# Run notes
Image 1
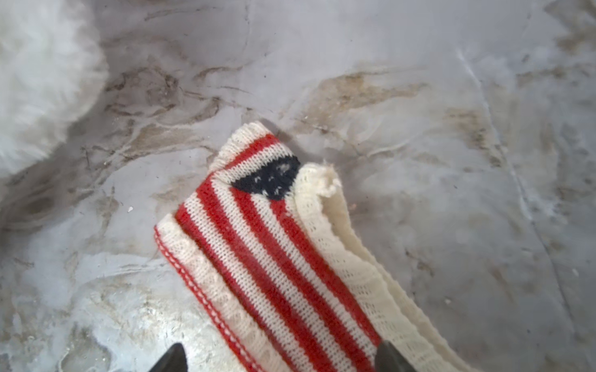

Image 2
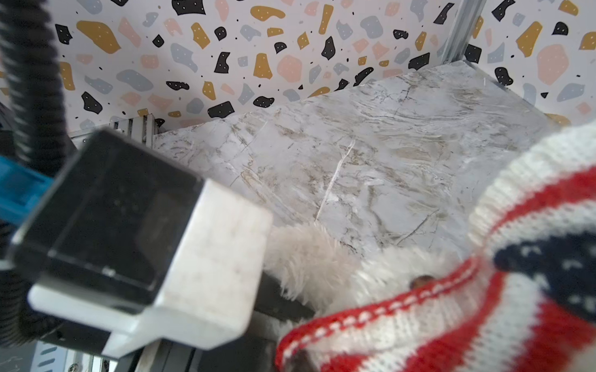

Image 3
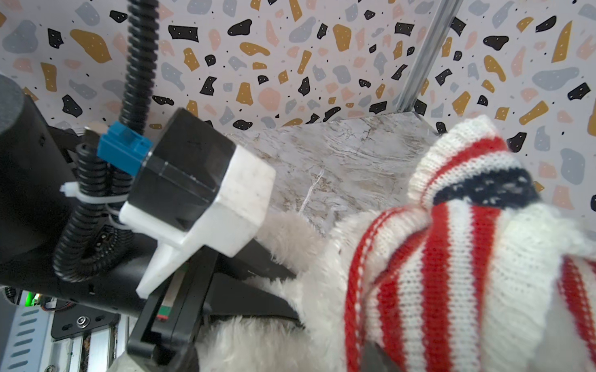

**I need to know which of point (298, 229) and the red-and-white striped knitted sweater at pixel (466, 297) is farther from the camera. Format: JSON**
{"estimate": "point (298, 229)"}

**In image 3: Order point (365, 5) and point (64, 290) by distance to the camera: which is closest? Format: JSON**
{"estimate": "point (64, 290)"}

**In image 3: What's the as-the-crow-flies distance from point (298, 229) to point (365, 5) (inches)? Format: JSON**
{"estimate_in": 23.5}

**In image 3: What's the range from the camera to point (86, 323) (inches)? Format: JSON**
{"estimate_in": 12.1}

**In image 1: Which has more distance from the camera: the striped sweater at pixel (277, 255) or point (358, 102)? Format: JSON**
{"estimate": "point (358, 102)"}

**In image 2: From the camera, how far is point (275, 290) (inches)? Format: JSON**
{"estimate_in": 5.1}

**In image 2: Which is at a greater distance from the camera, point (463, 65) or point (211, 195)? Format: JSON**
{"estimate": "point (463, 65)"}

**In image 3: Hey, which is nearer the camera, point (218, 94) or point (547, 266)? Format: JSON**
{"estimate": "point (547, 266)"}

